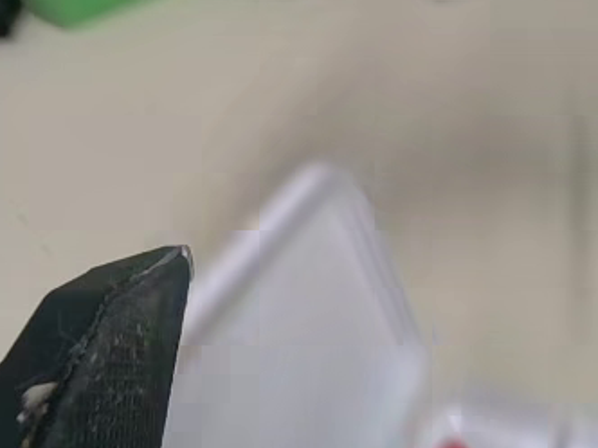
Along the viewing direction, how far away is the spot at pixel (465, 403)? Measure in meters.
Around 0.249 meters.
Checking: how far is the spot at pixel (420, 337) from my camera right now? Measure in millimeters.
It's 274 millimeters away.
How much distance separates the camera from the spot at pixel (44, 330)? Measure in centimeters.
Around 7.5 centimeters.
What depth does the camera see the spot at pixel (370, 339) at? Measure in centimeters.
Looks like 23.4 centimeters.
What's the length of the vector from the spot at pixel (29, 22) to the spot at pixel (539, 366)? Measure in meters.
Estimated: 0.473 meters.
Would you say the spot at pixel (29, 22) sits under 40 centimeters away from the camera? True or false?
false
